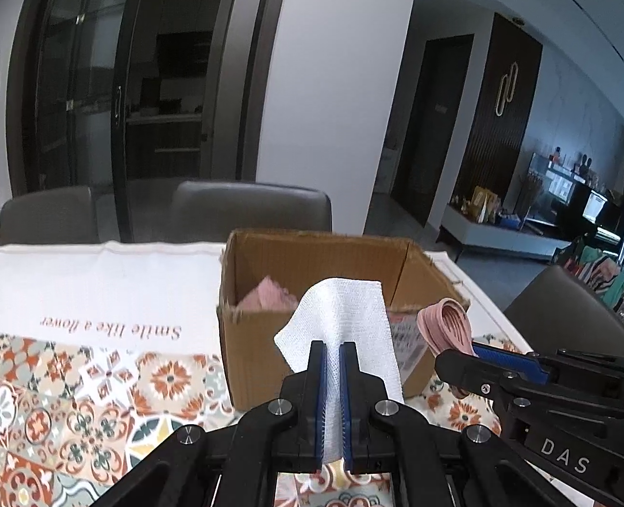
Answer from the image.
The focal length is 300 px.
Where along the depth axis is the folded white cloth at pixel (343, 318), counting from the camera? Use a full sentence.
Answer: The camera is separated from the folded white cloth at pixel (343, 318) by 134 millimeters.
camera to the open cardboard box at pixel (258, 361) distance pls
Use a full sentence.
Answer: Judging by eye, the open cardboard box at pixel (258, 361) is 242 millimeters from the camera.
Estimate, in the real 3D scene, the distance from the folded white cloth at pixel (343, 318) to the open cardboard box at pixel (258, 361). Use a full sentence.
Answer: From the folded white cloth at pixel (343, 318) to the open cardboard box at pixel (258, 361) it is 139 millimeters.
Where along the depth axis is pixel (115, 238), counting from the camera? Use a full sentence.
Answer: Pixel (115, 238) is at a depth of 1498 millimeters.
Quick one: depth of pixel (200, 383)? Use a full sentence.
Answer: The range from the camera to pixel (200, 383) is 311 millimeters.
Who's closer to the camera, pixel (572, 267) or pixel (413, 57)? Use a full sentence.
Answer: When pixel (572, 267) and pixel (413, 57) are compared by distance to the camera, the closer is pixel (572, 267).
